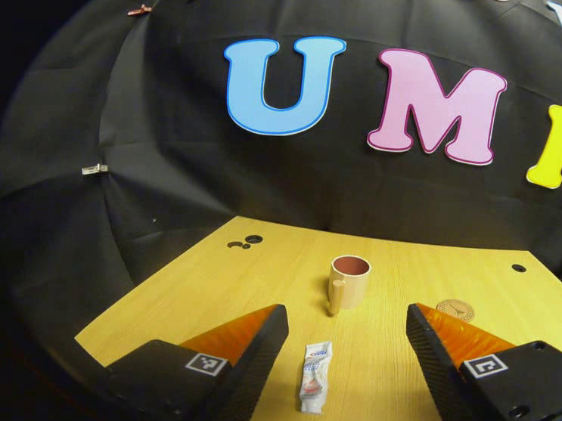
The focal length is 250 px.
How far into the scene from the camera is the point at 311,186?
26.75 inches

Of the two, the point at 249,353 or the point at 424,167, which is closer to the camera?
the point at 249,353

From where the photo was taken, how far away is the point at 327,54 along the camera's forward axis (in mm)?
471

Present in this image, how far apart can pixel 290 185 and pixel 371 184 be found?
23.2cm

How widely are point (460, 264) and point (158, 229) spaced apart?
3.247 ft

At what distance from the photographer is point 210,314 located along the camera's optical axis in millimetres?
418

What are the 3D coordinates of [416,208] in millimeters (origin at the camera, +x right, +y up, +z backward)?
(373, 2, -597)

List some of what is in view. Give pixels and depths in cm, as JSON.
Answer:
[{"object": "tan cup", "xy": [348, 282], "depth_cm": 40.3}, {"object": "pale wooden counter", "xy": [207, 286], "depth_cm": 50.0}, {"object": "small white toothpaste tube", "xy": [315, 376], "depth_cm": 27.7}]

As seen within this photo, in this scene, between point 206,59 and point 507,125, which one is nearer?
point 507,125

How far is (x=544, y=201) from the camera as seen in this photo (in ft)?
1.295

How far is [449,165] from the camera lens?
0.494 m

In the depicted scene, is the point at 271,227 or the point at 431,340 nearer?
the point at 431,340

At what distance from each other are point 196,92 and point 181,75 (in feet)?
0.339

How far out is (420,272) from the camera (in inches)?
20.42

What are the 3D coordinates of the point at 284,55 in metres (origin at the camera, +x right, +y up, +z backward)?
(-0.025, 0.442, -0.504)

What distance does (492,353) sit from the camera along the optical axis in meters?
0.056

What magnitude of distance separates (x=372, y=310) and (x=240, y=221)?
55.2cm

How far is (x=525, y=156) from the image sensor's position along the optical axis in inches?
14.87
